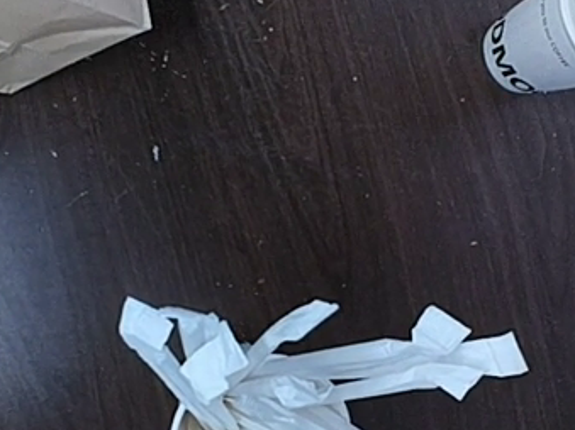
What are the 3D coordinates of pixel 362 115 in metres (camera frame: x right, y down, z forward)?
(0.051, -0.068, 0.390)

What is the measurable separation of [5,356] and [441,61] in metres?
0.363

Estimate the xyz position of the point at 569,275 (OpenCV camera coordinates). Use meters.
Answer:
(0.231, 0.045, 0.433)

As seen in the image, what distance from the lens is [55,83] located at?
33.9 cm

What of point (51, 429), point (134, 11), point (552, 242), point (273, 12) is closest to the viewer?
point (134, 11)

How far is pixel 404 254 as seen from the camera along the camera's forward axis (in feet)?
1.298

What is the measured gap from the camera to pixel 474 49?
16.31 inches

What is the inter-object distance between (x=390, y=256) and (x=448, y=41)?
0.168 m

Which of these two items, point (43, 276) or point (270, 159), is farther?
point (270, 159)

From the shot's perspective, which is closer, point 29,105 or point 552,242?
point 29,105

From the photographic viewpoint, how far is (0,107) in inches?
13.01

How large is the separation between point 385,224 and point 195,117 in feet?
0.480

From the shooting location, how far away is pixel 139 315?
14.9cm

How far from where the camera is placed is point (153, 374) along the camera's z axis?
35.0cm

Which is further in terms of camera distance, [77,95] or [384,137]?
[384,137]

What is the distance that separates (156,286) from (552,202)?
309 millimetres

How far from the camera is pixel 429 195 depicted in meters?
0.401

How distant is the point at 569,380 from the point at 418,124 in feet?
0.824

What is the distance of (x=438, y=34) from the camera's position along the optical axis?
407 mm

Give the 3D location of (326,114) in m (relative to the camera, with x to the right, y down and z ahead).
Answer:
(0.026, -0.068, 0.383)

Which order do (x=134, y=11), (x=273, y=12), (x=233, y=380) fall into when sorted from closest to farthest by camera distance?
(x=233, y=380) → (x=134, y=11) → (x=273, y=12)

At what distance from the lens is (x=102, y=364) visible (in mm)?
342

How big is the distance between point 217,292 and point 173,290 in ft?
0.093
